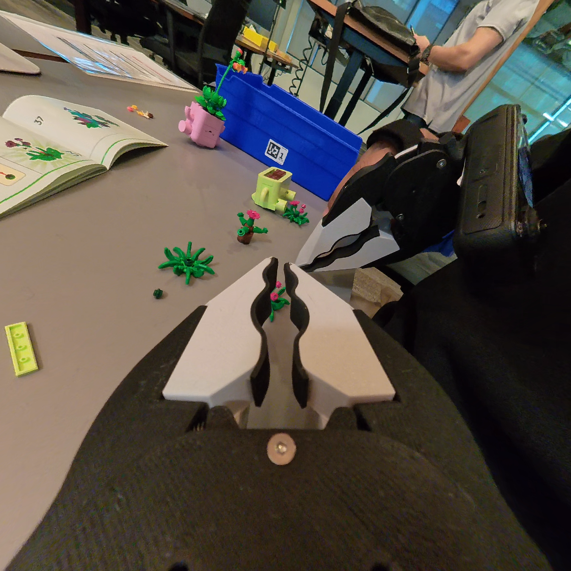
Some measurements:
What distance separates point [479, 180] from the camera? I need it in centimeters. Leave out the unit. 12.5
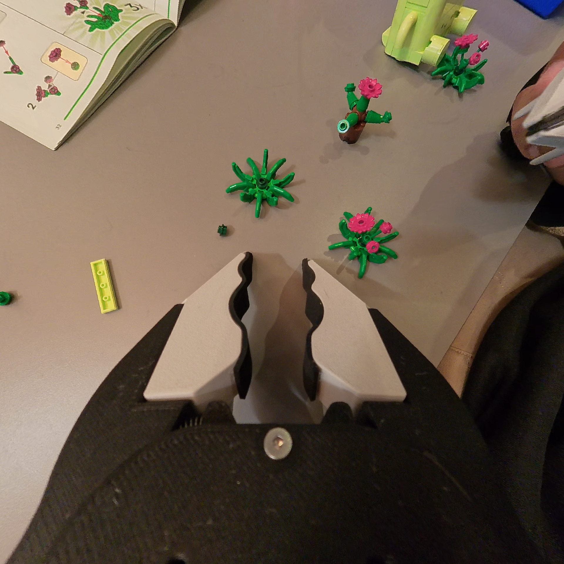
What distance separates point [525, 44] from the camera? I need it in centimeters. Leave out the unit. 22.9
